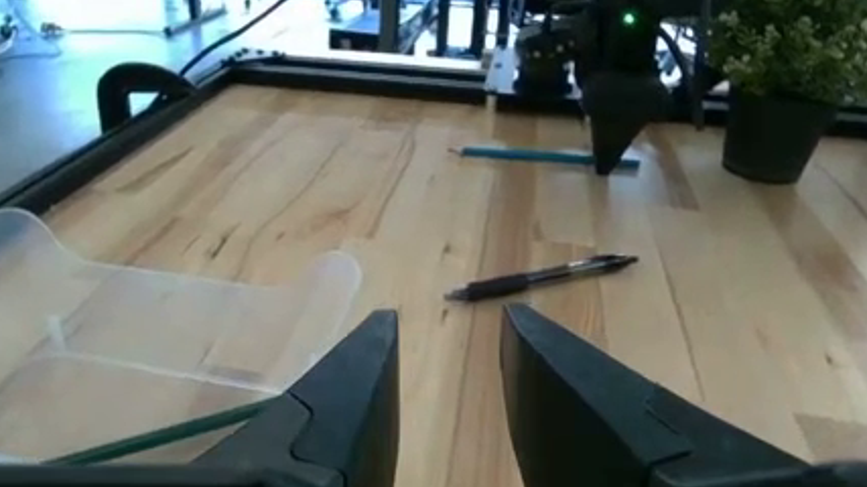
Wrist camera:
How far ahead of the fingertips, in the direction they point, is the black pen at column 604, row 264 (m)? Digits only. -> 0.307
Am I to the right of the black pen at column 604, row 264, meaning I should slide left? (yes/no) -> no
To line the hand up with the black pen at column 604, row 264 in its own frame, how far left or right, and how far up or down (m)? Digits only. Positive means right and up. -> [0.134, -0.121]
